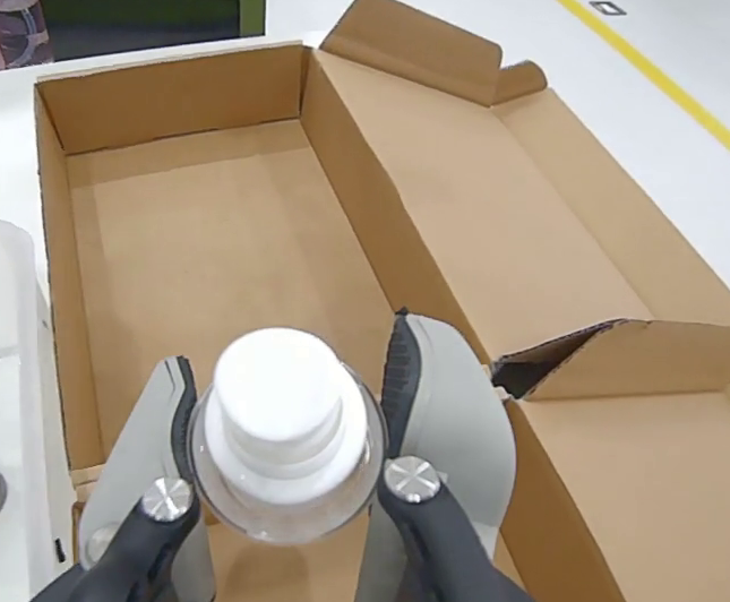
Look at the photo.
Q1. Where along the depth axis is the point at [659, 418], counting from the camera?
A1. around 32.0cm

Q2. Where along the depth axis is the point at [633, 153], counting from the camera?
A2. around 162.9cm

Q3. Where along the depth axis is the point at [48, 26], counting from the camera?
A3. around 88.4cm

